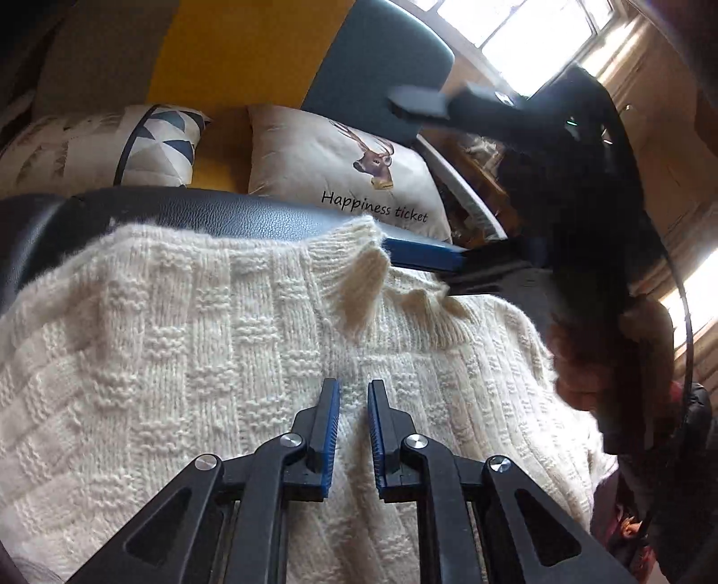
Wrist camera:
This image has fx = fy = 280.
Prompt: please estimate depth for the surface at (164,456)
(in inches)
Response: approximately 3.2 inches

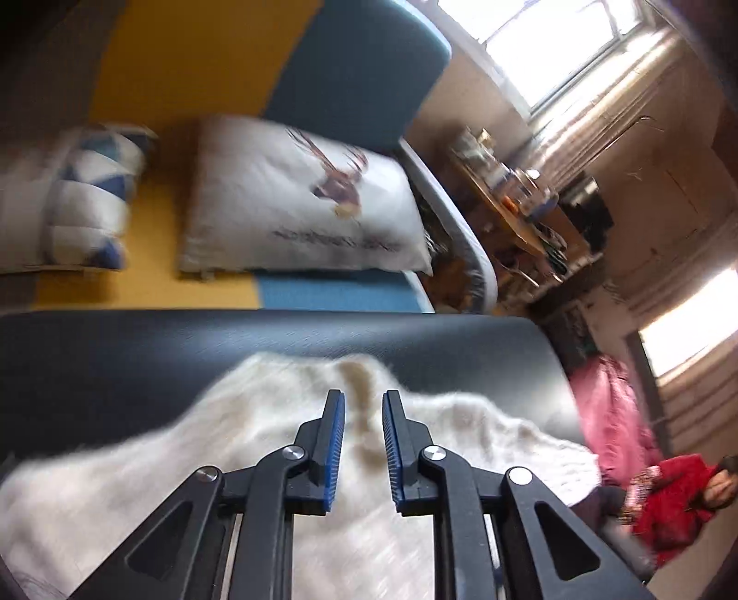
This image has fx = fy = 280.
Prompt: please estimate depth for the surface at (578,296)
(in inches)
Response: approximately 83.9 inches

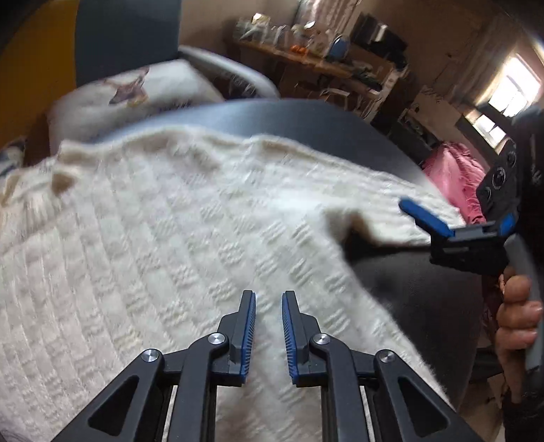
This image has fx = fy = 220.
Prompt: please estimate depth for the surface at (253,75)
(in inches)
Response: approximately 19.1 inches

